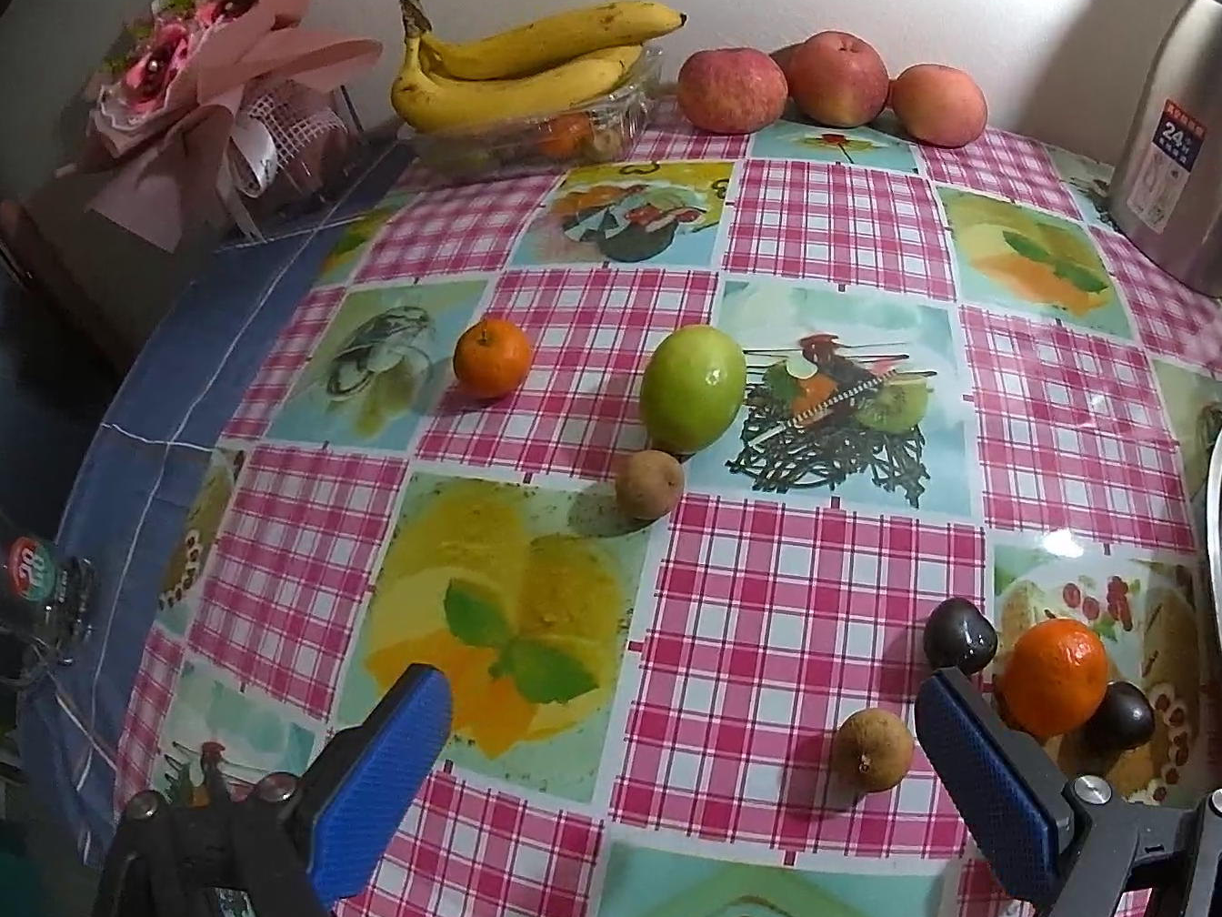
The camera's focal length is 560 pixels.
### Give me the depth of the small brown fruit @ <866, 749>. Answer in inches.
5.8

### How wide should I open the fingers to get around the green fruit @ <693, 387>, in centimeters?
3.8

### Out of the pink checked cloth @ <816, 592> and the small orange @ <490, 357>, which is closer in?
pink checked cloth

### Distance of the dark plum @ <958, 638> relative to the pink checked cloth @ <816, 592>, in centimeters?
5.4

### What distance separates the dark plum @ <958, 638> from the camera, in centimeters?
16.0

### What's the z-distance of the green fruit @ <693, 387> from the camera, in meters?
0.196

